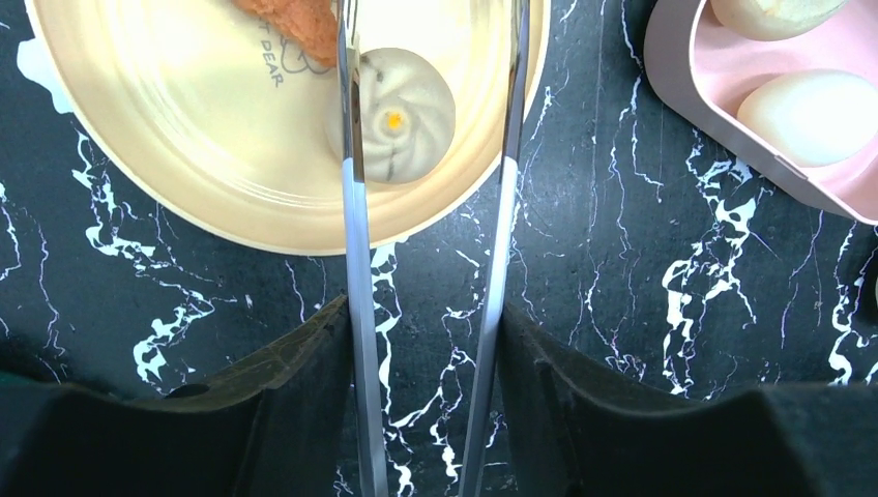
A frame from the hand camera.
Which side edge of the image is the pink lunch box tray near (708, 66) close to, left or right? Answer: Right
If an object at the centre and the white egg near (809, 111) were listed from right to left, would the white egg near (809, 111) be listed after or before the centre object? Answer: Before
Which sideways error, right or left from the camera's view, does the white egg near (809, 111) have when the gripper is the reference? Answer: Right
